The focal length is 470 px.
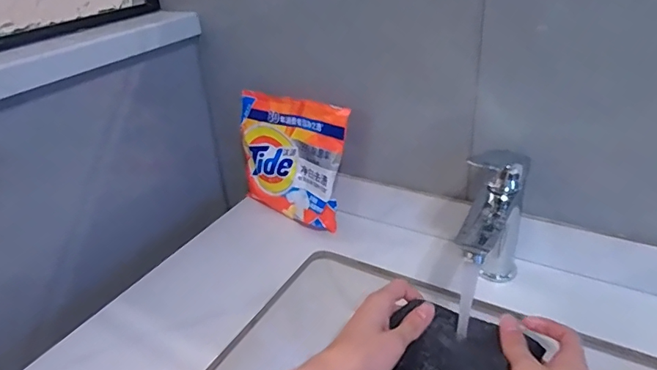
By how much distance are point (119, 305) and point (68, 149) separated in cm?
21.5

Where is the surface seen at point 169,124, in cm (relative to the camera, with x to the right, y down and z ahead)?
(-25.8, -9.9, 73.3)

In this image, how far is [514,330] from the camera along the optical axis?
0.47 metres

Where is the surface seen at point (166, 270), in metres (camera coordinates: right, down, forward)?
(-0.222, 0.116, 0.633)

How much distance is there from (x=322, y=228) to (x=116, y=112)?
337mm

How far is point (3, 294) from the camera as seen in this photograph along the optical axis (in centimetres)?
57.7

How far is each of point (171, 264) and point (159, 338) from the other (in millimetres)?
121

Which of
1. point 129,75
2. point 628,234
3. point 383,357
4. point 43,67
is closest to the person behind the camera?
point 383,357

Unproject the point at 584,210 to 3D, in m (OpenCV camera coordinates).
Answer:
(0.305, 0.029, 0.588)

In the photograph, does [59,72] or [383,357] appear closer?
[383,357]

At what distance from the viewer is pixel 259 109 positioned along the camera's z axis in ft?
2.26

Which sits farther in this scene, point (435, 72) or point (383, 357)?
point (435, 72)

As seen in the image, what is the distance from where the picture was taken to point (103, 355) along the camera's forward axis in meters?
0.52

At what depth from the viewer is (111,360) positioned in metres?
0.52

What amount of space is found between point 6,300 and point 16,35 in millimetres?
338

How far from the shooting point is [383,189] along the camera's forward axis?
2.240ft

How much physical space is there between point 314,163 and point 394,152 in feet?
0.38

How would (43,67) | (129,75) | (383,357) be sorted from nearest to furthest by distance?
(383,357), (43,67), (129,75)

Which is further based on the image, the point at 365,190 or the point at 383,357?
the point at 365,190

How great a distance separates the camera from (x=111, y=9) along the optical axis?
0.67m

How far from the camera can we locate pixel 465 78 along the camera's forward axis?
58.6 cm

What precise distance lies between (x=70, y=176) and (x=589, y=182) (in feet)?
2.17

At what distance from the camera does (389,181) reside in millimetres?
676
